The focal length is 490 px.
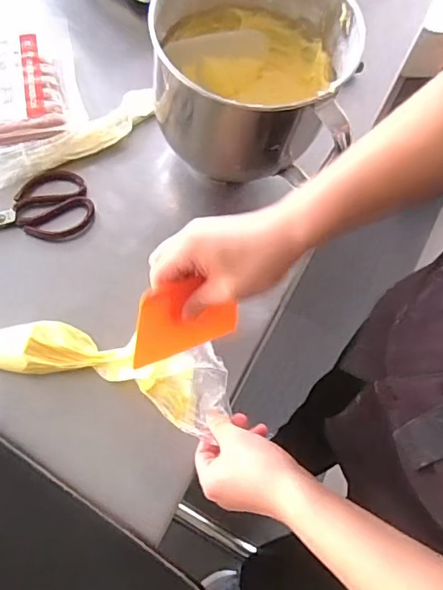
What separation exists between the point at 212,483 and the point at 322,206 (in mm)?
290

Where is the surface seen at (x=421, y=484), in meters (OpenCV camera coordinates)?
(0.157, 0.151, 0.410)

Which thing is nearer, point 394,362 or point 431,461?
point 431,461

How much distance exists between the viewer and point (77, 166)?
0.683 meters

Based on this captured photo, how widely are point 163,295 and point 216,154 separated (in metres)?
0.341

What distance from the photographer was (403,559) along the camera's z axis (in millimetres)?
388

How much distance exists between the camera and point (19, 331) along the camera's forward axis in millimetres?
573

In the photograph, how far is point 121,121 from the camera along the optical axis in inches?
28.11

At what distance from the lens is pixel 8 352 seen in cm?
56.9

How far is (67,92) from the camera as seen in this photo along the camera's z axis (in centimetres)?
69.9

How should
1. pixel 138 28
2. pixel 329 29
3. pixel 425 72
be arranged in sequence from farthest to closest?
pixel 425 72, pixel 138 28, pixel 329 29

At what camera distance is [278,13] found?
65.4cm

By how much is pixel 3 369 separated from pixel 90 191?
10.61 inches

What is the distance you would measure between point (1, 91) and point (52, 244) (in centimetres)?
22.9

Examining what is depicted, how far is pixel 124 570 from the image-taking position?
541 mm

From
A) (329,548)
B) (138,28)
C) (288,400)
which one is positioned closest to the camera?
(329,548)

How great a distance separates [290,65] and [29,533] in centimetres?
66.9

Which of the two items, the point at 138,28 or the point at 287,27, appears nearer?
the point at 287,27

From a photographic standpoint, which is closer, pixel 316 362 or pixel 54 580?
pixel 54 580

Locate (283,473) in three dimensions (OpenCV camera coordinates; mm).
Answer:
(55, 162, 456)

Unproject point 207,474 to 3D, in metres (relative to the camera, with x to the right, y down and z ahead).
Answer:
(-0.016, 0.183, 0.504)

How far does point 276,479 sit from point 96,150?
498mm

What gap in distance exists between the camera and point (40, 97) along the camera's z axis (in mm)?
669
